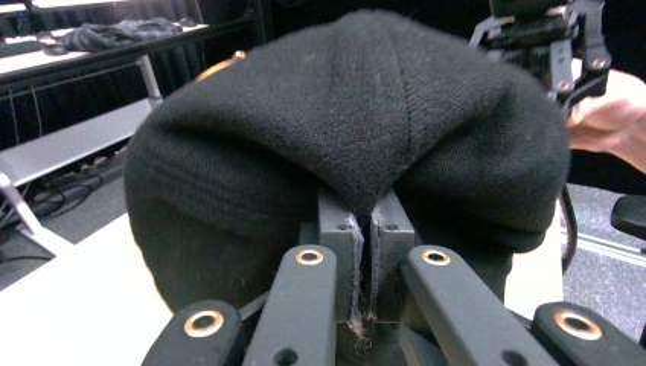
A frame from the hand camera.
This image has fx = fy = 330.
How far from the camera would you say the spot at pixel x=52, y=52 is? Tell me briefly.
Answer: Close to 108.2 centimetres.
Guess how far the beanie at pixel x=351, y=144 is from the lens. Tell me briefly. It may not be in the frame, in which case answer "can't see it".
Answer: Maybe 8.7 centimetres.
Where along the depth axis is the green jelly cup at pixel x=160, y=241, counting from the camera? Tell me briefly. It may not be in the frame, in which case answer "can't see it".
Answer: can't see it
